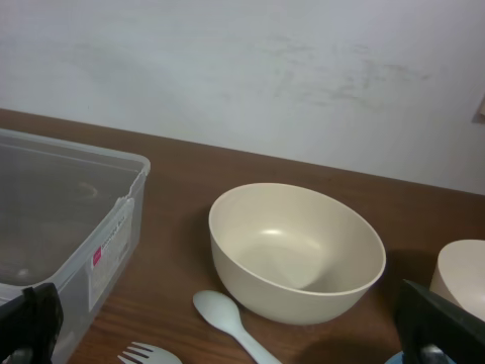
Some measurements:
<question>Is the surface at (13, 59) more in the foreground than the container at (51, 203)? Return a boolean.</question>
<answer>False</answer>
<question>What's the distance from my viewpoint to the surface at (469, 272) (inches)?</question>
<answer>The surface at (469, 272) sits about 14.0 inches away.</answer>
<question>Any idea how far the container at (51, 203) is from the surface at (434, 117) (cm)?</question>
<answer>Looks like 60.6 centimetres.</answer>
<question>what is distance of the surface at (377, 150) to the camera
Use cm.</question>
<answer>About 62.0 centimetres.</answer>
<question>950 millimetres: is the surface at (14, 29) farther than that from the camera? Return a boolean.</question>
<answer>False</answer>
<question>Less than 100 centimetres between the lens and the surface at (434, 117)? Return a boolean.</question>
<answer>True</answer>
